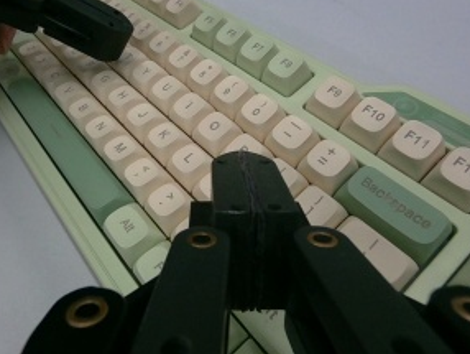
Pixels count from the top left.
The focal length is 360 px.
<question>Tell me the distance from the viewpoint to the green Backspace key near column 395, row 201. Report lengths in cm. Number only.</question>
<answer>12.3</answer>
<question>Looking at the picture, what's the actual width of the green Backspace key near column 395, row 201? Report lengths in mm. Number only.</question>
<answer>17</answer>
